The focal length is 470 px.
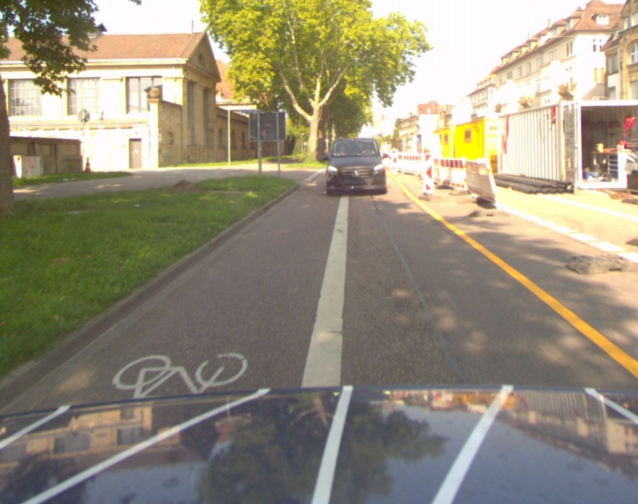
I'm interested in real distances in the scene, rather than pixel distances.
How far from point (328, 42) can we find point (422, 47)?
29.2 feet

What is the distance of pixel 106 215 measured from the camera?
1031 centimetres

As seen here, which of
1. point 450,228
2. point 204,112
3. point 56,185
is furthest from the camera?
point 204,112

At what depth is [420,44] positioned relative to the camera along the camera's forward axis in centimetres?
3850

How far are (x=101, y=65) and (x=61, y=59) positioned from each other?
26.0 m

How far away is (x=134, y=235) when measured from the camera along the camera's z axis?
8240 millimetres

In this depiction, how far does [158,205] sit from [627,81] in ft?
156

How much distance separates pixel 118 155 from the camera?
31648mm

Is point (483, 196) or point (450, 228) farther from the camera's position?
point (483, 196)

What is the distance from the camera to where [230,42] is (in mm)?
35671

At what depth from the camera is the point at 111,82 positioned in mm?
34511

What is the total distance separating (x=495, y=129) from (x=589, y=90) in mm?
42613

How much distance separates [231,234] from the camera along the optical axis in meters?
8.84

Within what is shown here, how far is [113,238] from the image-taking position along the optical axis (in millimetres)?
7921

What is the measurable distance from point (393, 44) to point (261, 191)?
2843 cm

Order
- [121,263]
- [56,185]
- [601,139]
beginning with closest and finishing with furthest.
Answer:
[121,263]
[601,139]
[56,185]

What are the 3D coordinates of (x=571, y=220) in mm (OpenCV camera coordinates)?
(5215, -653, 9448)

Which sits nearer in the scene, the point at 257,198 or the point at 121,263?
the point at 121,263

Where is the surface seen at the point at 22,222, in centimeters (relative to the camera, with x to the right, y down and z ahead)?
(-553, -62, 933)

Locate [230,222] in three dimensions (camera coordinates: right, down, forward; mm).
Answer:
(-1754, -643, 9769)

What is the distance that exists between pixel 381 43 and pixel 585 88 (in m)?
30.2

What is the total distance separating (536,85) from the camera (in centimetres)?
6522

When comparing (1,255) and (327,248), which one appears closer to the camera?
(1,255)
